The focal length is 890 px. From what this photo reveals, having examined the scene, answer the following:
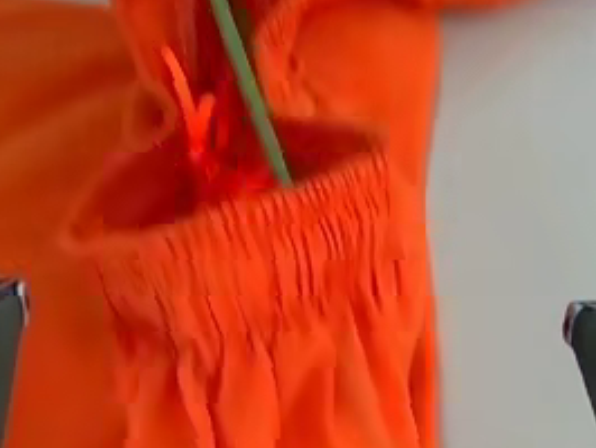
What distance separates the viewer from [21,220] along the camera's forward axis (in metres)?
0.294

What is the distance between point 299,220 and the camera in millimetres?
201

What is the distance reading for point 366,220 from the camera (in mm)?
211

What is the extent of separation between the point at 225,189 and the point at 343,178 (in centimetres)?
4.7

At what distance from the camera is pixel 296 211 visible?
201 mm

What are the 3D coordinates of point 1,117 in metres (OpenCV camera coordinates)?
(-0.111, -0.040, 0.326)

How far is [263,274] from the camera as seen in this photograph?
0.198 m

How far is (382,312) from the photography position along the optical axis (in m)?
0.217

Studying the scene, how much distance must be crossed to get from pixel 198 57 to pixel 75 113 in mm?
89

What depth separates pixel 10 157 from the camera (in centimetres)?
31.1

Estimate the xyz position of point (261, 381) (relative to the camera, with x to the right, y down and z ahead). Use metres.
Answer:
(-0.008, 0.036, 0.199)

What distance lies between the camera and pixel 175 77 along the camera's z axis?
244 millimetres

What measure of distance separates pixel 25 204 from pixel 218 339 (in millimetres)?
131

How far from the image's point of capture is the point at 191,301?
0.627 feet

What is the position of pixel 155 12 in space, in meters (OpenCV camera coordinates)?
(-0.042, -0.062, 0.260)
